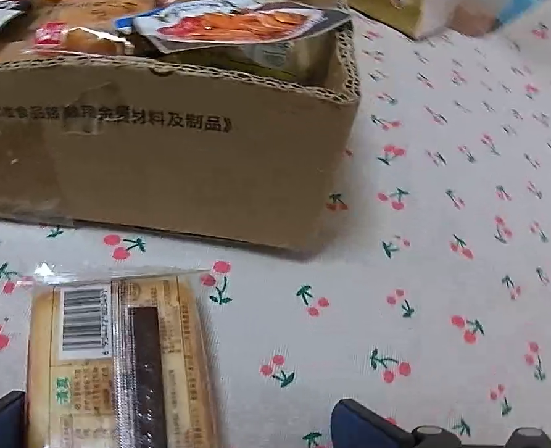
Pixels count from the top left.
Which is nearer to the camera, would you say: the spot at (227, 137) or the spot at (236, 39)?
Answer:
spot at (227, 137)
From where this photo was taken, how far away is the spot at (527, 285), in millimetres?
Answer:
206
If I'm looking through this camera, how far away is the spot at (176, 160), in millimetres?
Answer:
145
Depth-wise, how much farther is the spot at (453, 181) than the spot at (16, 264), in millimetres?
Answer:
80
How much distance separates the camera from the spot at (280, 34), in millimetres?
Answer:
164
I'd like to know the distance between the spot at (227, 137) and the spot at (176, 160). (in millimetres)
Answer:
20
